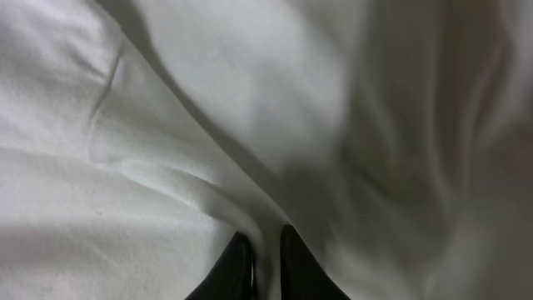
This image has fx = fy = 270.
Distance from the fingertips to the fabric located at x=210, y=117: 5.0 centimeters.
